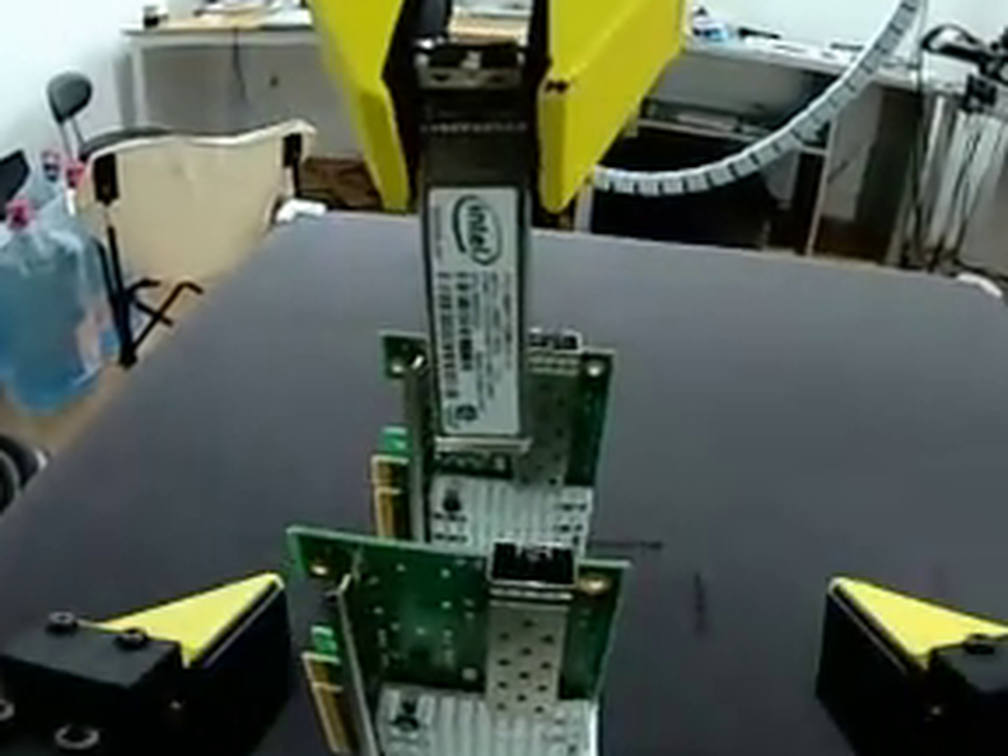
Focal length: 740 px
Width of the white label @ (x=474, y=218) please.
The width across the white label @ (x=474, y=218) works out to 12 mm.

